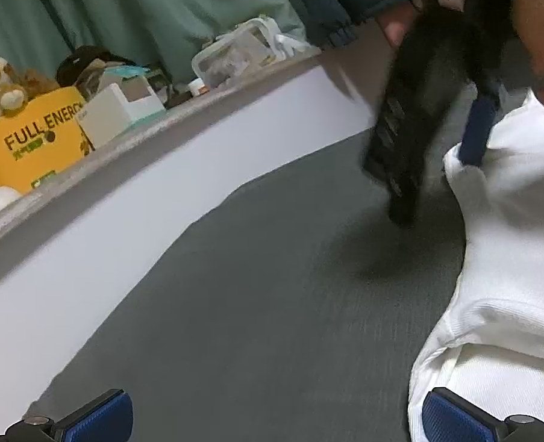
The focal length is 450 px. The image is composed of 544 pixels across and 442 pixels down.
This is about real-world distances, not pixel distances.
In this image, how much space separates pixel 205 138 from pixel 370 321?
529mm

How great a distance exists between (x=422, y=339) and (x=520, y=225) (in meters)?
0.082

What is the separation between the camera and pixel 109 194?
48.4cm

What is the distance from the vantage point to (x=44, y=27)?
125.5cm

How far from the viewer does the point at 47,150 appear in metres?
0.844

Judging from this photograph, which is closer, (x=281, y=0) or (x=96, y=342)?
(x=96, y=342)

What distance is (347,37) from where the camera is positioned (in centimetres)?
118.1

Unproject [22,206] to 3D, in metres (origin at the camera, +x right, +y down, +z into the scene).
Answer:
(-0.228, -0.020, 0.370)

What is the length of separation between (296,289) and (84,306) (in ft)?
0.834

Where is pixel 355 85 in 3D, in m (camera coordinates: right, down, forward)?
(0.269, -0.449, 1.414)

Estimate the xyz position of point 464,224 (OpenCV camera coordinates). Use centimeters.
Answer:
(10.1, 0.0, 22.3)

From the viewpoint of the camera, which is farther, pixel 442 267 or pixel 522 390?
pixel 442 267

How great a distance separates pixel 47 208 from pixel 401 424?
39.0 cm

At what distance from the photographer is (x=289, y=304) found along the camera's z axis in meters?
0.249

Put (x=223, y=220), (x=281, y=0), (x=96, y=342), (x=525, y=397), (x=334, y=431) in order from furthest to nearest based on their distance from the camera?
(x=281, y=0), (x=223, y=220), (x=96, y=342), (x=334, y=431), (x=525, y=397)

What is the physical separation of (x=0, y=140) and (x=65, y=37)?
28.87 inches

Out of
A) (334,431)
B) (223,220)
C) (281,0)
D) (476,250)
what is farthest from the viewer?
(281,0)

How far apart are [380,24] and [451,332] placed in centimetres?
123.5

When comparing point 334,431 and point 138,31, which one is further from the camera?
point 138,31

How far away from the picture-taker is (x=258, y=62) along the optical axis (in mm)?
1142

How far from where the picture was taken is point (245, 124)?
789 millimetres

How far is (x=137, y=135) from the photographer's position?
0.515m

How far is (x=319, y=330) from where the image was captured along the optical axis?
208 mm
